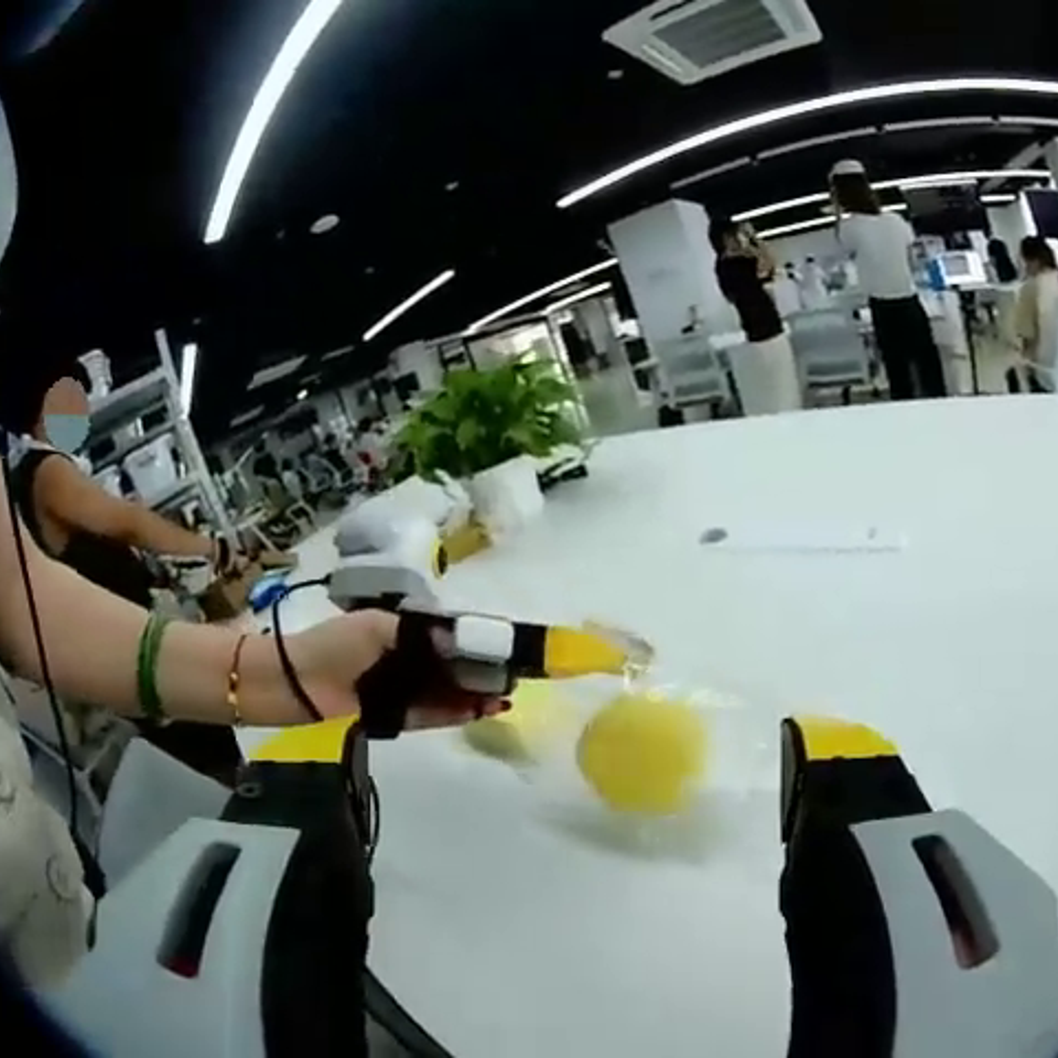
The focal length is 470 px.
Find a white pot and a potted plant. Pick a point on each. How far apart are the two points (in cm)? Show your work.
White pot: at (505, 494), depth ≈ 86.9 cm
Potted plant: at (486, 430), depth ≈ 80.3 cm
Offset across the image ≈ 11.3 cm
Depth offset = 86.9 − 80.3 = 6.6 cm
Total distance = √(offset across the image² + depth offset²) = √(11.3² + 6.6²) = 13.1 cm
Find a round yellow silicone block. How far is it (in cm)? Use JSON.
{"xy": [642, 754], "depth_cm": 23.6}
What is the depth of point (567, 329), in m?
5.245
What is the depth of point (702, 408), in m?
3.512
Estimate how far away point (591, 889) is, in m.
0.224
